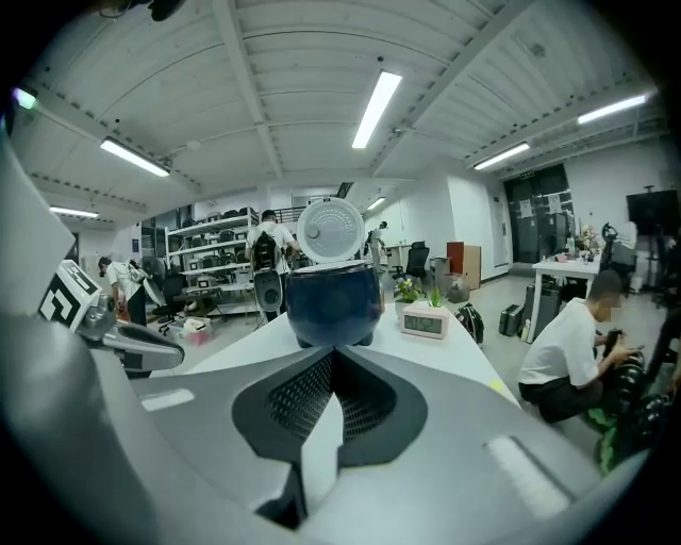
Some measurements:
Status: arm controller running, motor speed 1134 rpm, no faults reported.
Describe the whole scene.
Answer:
A wide, fisheye view shows an indoor workspace with a white ceiling and long strip lights. A dark blue appliance with its lid open sits on a white table behind the gripper, near some small plants. Several people in white tops are around the room, along with shelves of equipment, desks and chairs.
What's the distance between the cooker at (334, 302) and the point at (220, 334)? (Unit: cm) No need to be exact.
Answer:
252 centimetres.
Is the point at (460, 249) or is the cooker at (334, 302) the farther one from the camera?
Answer:
The point at (460, 249).
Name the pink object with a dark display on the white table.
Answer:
It is a small digital clock.
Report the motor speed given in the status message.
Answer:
1134 rpm
Which is closer to the camera if you compare the point at (252, 348) and the point at (419, 258)?
Answer:
The point at (252, 348).
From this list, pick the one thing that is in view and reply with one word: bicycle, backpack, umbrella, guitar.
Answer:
Backpack
